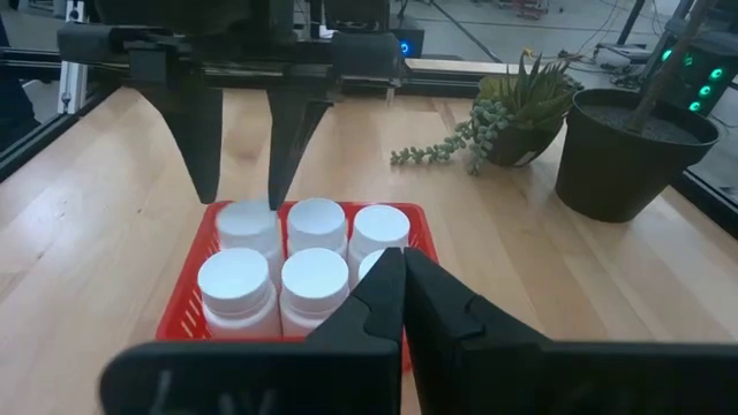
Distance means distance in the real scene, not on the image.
- Calculate the distance from the spot at (349, 173) to the spot at (430, 316). No need to be exact.
- 34 cm
- Taking depth into account, what's the distance between the spot at (189, 122) and the spot at (629, 212)? No need to be exact.
- 39 cm
- How far apart are the spot at (635, 383) and the spot at (233, 225) in real space, point to point? No need to be exact.
- 22 cm
